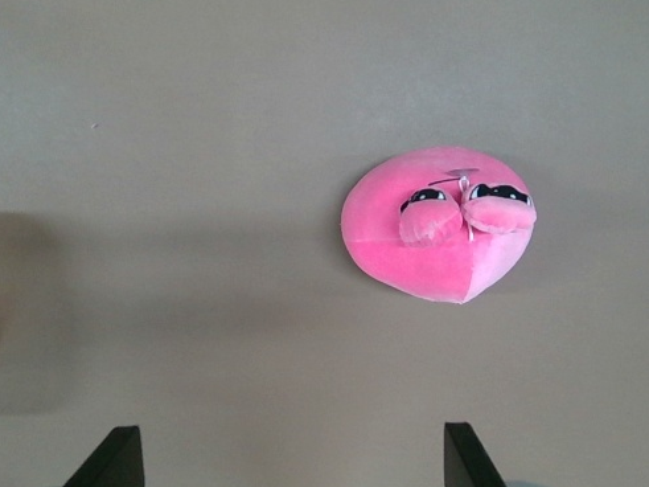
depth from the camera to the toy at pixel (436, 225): 39.2 cm
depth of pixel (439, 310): 60.1 cm
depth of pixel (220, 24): 55.7 cm
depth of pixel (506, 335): 60.2 cm
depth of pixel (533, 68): 55.0 cm
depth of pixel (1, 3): 56.4 cm
